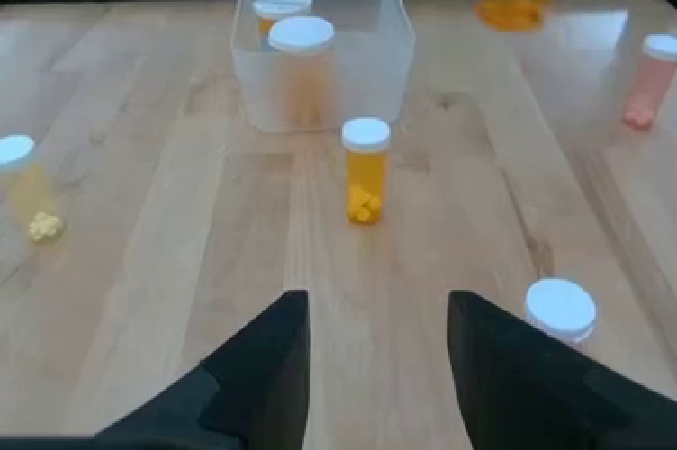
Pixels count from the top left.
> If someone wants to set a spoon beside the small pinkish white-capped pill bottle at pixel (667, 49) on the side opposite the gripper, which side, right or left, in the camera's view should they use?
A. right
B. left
A
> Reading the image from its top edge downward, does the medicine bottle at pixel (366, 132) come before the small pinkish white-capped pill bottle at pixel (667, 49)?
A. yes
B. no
B
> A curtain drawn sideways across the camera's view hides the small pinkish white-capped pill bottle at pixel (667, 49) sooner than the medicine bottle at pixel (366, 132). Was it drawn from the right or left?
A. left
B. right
B
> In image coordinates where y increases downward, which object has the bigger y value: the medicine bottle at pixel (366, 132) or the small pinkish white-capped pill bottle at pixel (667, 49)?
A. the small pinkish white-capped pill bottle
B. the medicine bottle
B
